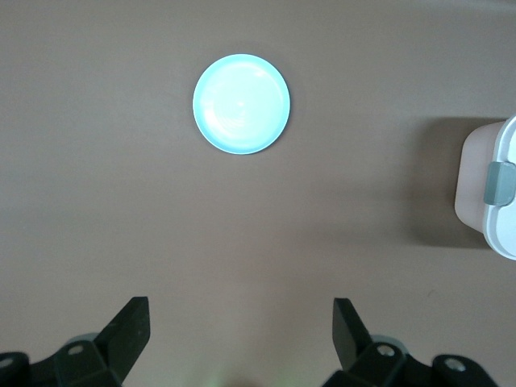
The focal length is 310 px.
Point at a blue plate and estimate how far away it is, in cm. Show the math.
Location: (243, 103)
Edge pixels: (207, 139), (276, 69)
Size in the image = √((276 - 207)² + (139 - 69)²) = 98 px
Actual size ≈ 18.6 cm
Distance from the camera = focal length · actual size / size in the image = 310 · 18.6 / 98 = 58.8 cm
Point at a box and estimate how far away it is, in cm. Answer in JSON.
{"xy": [488, 189], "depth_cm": 47.2}
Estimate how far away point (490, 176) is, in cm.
46.9
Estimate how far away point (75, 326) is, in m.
0.71
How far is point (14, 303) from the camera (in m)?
0.70
